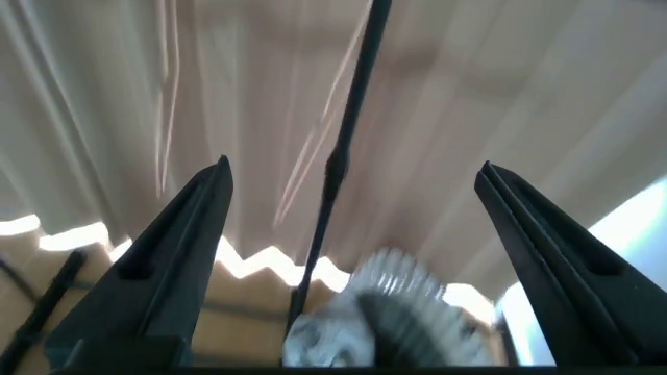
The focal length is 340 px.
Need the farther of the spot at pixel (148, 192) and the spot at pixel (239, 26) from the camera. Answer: spot at pixel (148, 192)
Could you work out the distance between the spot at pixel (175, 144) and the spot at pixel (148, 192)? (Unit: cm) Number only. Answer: 23.9
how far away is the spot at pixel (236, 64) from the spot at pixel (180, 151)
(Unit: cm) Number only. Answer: 30.1
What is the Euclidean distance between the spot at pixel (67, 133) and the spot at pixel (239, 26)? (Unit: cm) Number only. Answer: 52.5
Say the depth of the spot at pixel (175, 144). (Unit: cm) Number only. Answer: 82.4
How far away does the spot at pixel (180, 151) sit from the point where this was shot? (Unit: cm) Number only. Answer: 84.2
